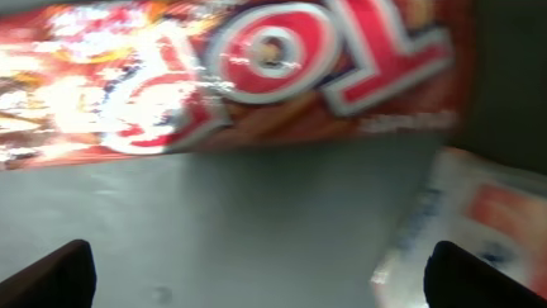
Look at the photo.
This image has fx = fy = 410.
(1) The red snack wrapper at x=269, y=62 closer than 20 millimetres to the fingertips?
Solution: no
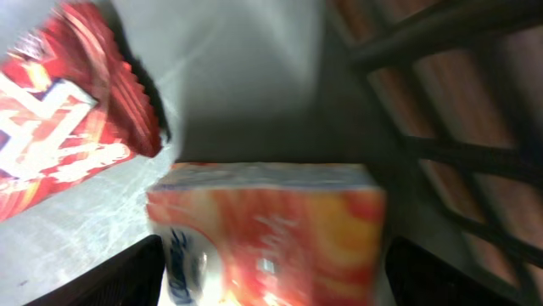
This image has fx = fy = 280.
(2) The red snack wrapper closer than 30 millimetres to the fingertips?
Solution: no
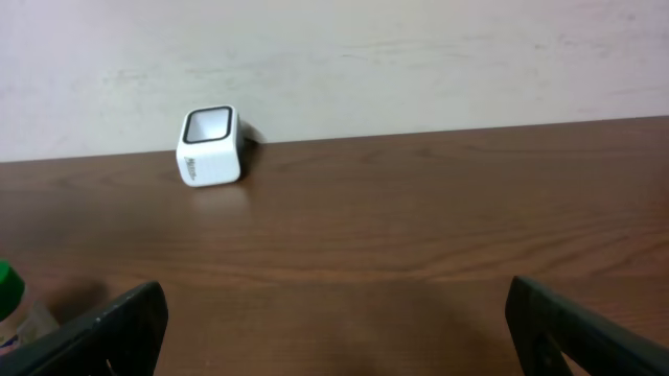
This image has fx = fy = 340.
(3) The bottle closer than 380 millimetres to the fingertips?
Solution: yes
